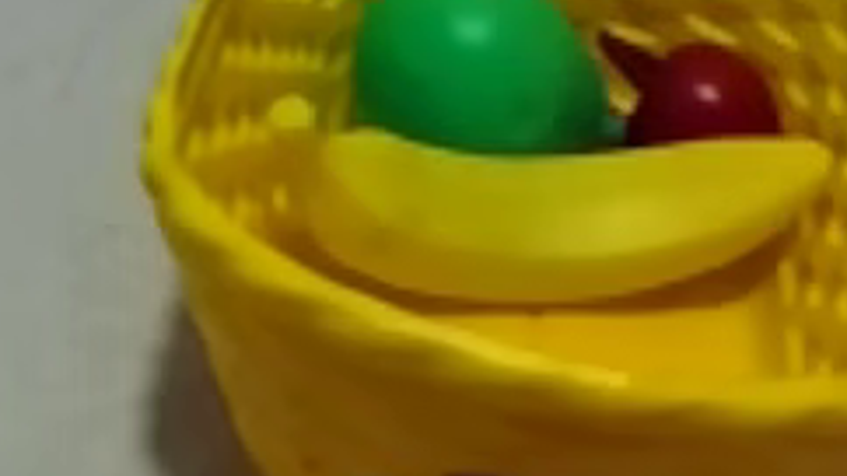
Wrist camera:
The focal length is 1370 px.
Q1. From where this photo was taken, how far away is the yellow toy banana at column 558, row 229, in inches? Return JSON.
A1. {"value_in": 13.8}

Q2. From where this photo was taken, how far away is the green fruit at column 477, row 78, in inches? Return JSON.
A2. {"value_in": 14.0}

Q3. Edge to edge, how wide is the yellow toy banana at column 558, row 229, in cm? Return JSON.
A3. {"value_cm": 3.7}

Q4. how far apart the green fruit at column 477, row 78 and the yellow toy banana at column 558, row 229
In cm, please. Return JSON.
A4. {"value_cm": 4.4}

